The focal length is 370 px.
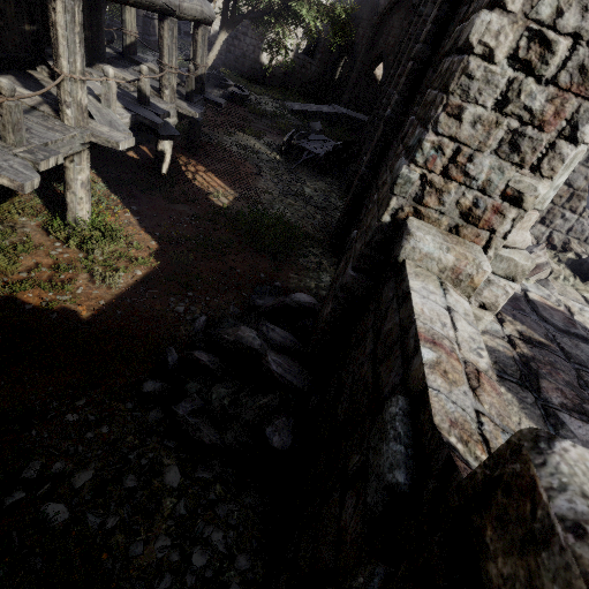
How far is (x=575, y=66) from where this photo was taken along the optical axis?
3113mm

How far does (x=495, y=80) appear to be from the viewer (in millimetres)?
3261

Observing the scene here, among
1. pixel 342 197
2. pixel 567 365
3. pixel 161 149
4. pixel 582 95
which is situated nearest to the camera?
pixel 582 95

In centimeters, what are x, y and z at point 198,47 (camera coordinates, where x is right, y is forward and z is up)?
(-282, 1067, 723)

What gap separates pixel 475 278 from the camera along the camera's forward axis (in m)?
3.64

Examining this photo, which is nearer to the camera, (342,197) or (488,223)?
(488,223)

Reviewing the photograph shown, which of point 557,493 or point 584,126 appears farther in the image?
point 584,126

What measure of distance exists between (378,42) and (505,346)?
27930 mm

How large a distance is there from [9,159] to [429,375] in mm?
5312

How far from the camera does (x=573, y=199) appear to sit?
865 cm

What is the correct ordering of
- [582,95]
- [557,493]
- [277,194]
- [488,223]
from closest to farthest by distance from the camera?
[557,493], [582,95], [488,223], [277,194]

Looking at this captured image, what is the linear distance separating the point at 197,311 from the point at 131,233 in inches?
105

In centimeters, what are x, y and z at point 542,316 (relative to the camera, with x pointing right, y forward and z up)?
(421, 641, -37)

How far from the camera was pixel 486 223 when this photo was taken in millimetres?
3878

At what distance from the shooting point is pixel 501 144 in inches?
138

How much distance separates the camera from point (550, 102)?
3.27 meters

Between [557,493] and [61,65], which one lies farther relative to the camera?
[61,65]

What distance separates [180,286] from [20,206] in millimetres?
3520

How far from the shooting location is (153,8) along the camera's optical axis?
747cm

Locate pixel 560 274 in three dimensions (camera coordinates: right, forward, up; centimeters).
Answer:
(603, 855, 45)

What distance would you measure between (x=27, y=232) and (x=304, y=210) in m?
7.39

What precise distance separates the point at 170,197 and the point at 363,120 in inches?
765

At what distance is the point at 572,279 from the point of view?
8570mm
